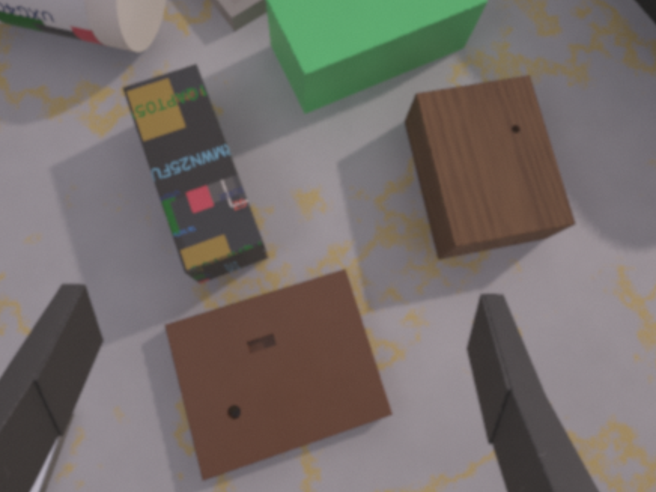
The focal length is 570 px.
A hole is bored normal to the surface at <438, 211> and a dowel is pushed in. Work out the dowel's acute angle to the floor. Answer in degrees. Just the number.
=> 1
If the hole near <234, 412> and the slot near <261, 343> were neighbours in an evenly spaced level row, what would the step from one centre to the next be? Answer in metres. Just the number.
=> 0.032
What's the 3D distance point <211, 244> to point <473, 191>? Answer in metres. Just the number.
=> 0.120
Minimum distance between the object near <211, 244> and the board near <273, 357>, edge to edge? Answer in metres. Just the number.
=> 0.015
